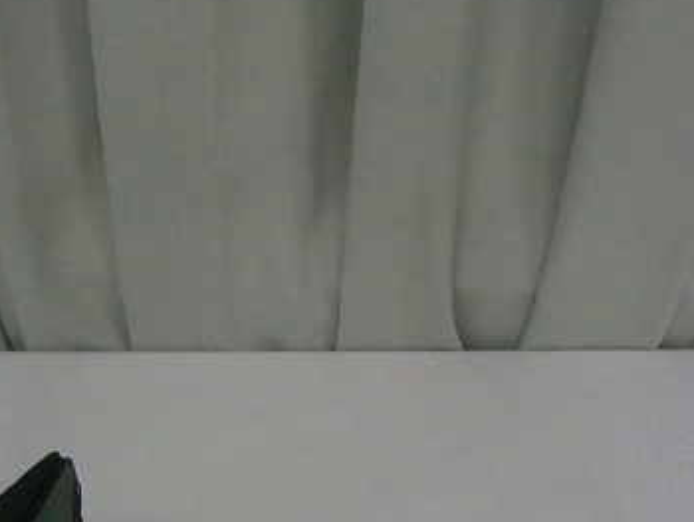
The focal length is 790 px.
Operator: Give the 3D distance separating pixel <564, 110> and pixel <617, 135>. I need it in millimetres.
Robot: 33
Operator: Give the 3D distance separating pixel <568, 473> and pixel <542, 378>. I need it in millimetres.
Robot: 90
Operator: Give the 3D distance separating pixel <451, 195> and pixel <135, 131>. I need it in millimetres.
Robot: 184
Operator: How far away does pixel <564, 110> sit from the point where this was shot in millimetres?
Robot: 454
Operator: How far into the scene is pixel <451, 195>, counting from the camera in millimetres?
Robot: 465
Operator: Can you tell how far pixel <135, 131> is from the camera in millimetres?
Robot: 439
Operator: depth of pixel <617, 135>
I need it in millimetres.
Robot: 443
